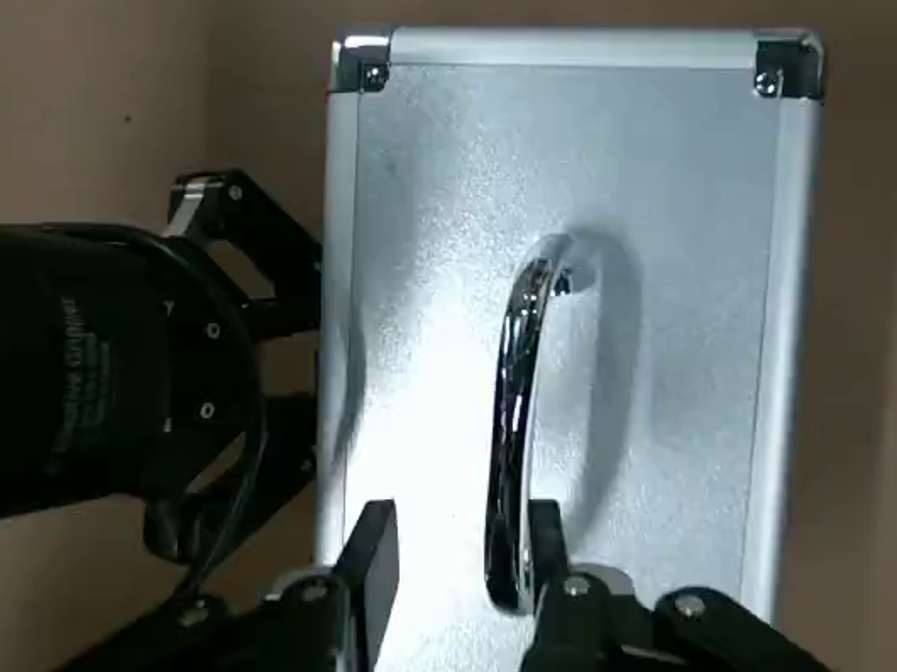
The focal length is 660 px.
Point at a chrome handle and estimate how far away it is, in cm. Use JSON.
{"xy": [550, 271], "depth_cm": 18.0}
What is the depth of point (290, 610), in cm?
10.3
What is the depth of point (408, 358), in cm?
22.0
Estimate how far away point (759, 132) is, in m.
0.199
